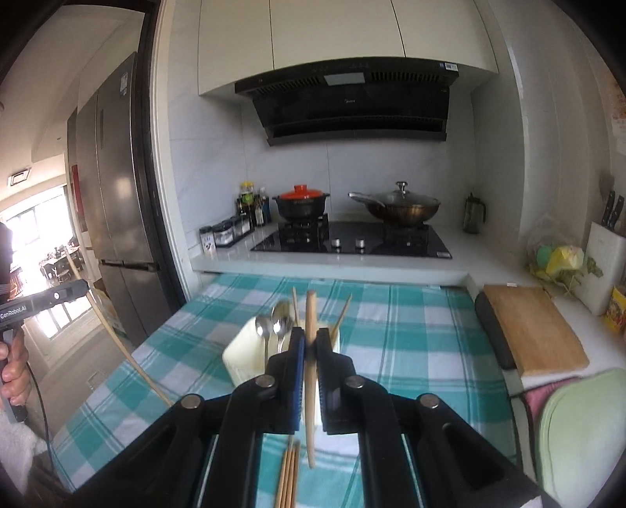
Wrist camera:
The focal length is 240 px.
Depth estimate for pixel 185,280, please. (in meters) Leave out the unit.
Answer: 0.892
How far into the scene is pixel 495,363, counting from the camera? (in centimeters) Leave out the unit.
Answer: 36.4
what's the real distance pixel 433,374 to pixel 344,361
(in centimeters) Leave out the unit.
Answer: 40.6
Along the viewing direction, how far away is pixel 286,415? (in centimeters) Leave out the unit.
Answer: 7.0
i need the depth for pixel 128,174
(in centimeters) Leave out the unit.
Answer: 75.6
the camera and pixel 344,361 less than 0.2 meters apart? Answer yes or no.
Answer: Yes.
